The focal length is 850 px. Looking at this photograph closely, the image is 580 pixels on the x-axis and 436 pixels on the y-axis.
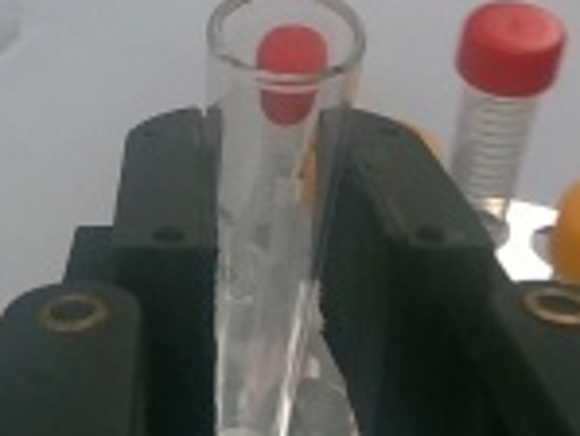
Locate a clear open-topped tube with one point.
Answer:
[278,208]

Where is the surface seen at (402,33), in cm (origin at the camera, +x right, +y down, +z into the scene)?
(5.6, -9.5, 43.8)

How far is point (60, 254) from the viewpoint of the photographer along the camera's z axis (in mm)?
310

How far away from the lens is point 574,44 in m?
0.434

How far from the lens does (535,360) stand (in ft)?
0.227

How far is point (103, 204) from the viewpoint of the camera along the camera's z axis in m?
0.331

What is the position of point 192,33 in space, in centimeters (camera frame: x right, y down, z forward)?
(-5.1, -9.5, 42.8)

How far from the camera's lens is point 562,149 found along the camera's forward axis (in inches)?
14.59

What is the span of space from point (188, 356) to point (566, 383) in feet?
0.109

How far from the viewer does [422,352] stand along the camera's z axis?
8.2 cm

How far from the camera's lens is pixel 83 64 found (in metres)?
0.404

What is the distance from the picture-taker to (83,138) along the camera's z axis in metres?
0.362
